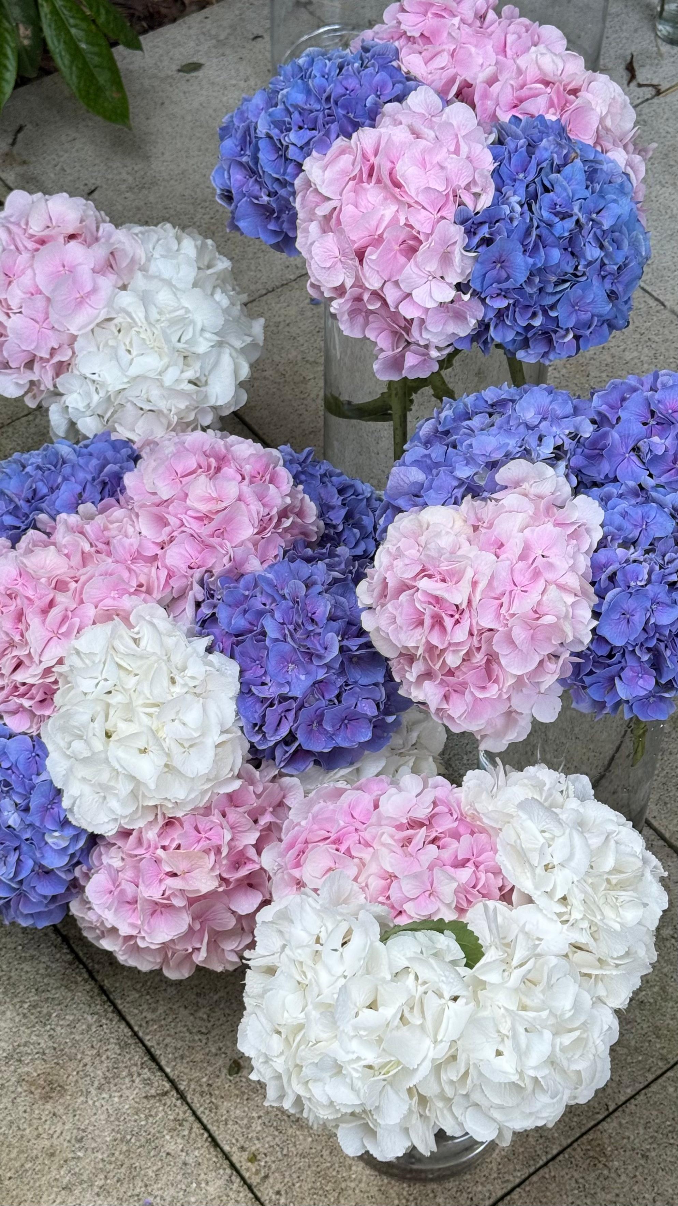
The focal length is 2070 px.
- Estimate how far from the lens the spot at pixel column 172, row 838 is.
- 156.2 cm.
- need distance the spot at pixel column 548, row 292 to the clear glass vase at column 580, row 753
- My estimate is 39.7 cm.
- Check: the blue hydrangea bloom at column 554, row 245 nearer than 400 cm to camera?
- yes
